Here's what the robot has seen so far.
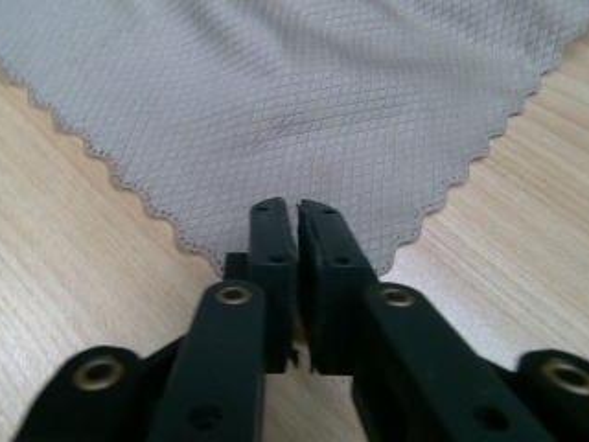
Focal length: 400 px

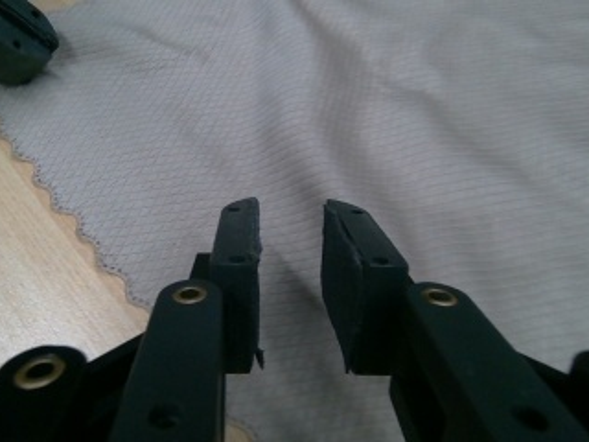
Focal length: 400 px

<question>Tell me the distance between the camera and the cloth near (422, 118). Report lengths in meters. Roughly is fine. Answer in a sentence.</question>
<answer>The camera sees the cloth near (422, 118) at a depth of 0.16 metres.</answer>
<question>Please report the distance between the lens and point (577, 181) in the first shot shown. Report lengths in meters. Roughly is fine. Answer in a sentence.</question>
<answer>The estimated depth of point (577, 181) in the first shot shown from the camera is 0.14 metres.</answer>
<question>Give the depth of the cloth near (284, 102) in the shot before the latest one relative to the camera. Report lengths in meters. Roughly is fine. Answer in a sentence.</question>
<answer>The cloth near (284, 102) in the shot before the latest one sits 0.14 metres from the camera.</answer>
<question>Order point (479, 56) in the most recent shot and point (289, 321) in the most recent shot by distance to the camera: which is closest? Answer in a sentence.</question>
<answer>Of point (479, 56) in the most recent shot and point (289, 321) in the most recent shot, the one in front from the camera's view is point (289, 321) in the most recent shot.</answer>
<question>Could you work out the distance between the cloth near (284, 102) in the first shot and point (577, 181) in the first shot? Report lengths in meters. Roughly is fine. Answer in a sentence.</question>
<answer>The 3D distance between the cloth near (284, 102) in the first shot and point (577, 181) in the first shot comes to 0.10 metres.</answer>
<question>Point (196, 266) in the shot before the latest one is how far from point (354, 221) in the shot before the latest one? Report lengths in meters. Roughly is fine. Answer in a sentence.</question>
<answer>The direct distance between point (354, 221) in the shot before the latest one and point (196, 266) in the shot before the latest one works out to 0.05 metres.</answer>
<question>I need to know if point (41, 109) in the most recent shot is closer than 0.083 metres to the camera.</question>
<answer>no</answer>
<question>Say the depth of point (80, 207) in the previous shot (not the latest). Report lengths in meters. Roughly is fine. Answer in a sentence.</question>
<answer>The camera is separated from point (80, 207) in the previous shot (not the latest) by 0.11 metres.</answer>
